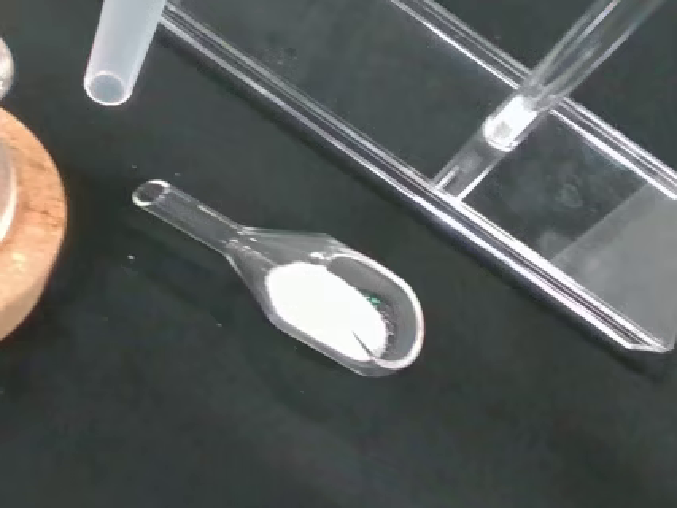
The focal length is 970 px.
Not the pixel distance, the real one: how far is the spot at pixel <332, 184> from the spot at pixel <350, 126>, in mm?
29 millimeters.
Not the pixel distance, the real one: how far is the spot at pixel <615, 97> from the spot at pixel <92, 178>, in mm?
264 millimeters.
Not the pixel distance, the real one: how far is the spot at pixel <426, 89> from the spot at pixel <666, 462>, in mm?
175 millimeters.
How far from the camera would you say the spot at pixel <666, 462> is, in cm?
37.5 centimeters.
